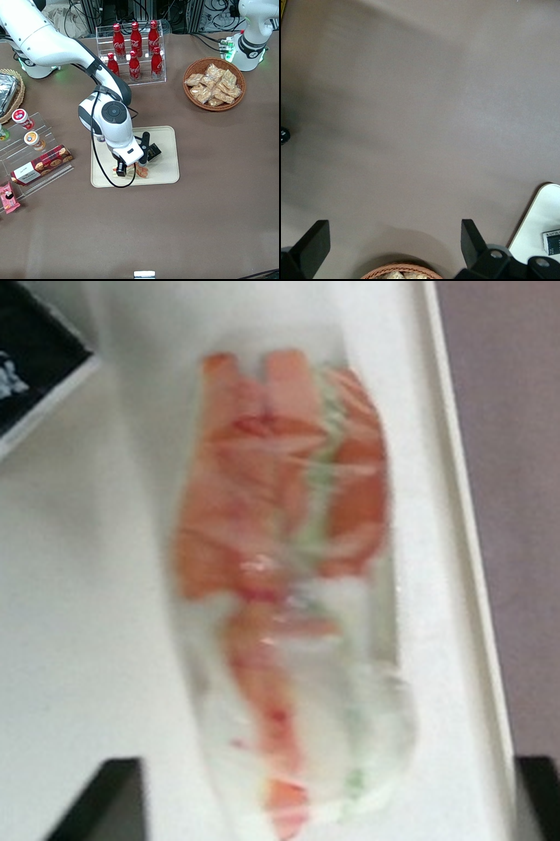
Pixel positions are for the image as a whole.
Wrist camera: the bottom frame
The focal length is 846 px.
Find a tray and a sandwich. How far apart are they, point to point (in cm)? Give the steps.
Tray: pixel (7, 688), depth: about 25.2 cm
Sandwich: pixel (287, 596), depth: about 22.8 cm
Offset across the image: about 9.2 cm
Depth offset = 25.2 - 22.8 = 2.4 cm
Straight-line distance = sqrt(offset across the image^2 + depth offset^2) = sqrt(9.2^2 + 2.4^2) = 9.5 cm
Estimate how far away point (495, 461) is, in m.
0.27
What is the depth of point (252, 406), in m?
0.23
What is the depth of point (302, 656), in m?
0.23
